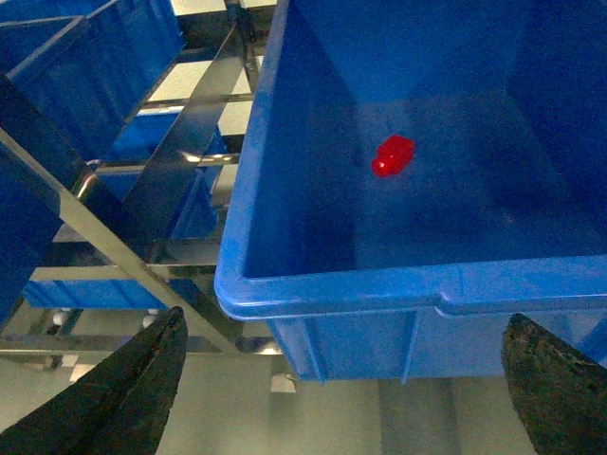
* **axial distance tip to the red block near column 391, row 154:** 15.9 inches
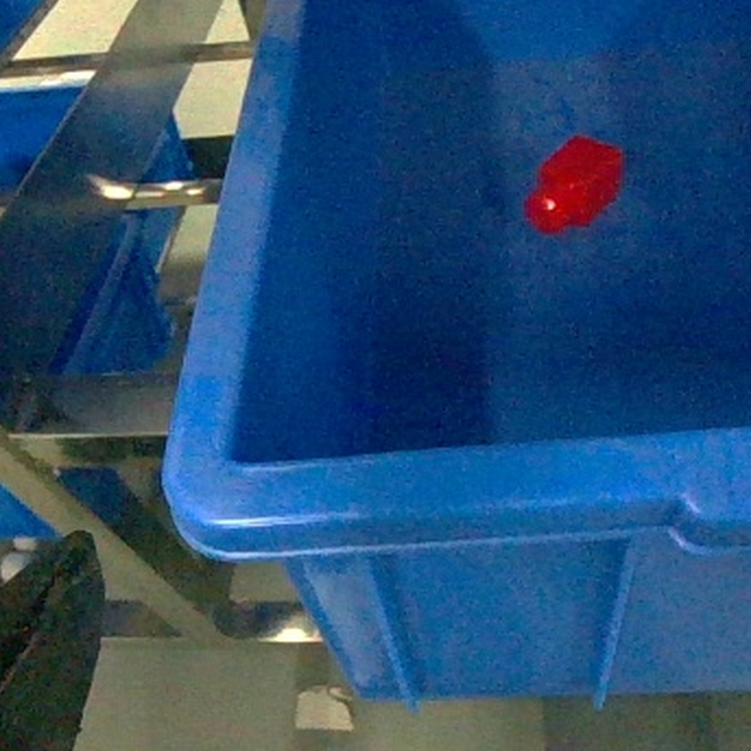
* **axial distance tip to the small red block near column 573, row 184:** 15.9 inches
